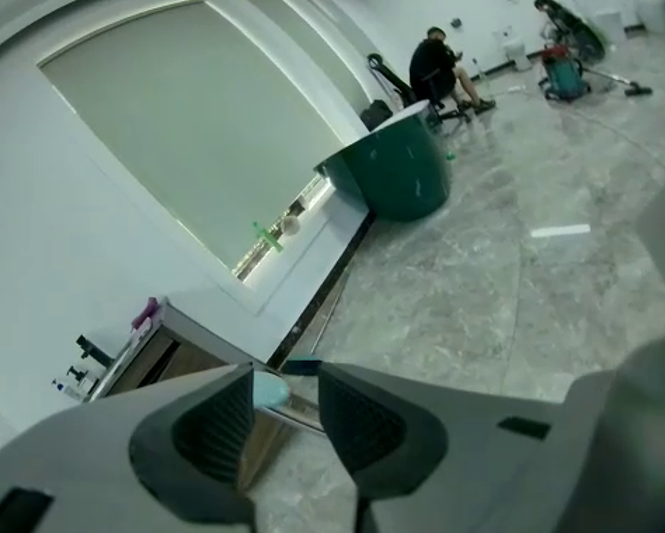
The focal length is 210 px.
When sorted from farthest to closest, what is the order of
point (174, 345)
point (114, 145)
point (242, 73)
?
1. point (242, 73)
2. point (114, 145)
3. point (174, 345)

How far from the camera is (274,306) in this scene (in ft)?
3.84

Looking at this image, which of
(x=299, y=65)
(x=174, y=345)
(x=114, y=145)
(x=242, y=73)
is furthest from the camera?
(x=299, y=65)

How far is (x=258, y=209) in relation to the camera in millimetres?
1243

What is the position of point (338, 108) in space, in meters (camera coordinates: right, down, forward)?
(0.104, -1.341, 1.574)

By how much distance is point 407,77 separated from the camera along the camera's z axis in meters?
2.35

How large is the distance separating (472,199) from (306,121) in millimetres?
1352

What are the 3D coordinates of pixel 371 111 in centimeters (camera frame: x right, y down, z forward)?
(44.9, -155.6, 188.8)

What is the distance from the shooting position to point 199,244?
2.948 feet

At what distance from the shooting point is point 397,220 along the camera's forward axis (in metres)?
1.52

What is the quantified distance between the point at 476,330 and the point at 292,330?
3.099 feet

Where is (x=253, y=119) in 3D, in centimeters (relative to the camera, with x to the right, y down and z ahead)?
(-50.6, -101.6, 120.2)

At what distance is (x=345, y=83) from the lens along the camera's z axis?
1842 mm

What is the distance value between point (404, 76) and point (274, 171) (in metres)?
2.66

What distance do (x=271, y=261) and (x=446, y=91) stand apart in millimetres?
2477

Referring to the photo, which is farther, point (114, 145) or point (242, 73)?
point (242, 73)

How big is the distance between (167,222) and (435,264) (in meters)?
1.35

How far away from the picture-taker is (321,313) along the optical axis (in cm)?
133.1

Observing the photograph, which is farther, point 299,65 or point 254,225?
point 299,65

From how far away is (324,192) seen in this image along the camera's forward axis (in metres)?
1.55

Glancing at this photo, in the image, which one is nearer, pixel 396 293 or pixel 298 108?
pixel 396 293

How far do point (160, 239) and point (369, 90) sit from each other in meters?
2.63

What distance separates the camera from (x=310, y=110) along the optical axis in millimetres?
1554
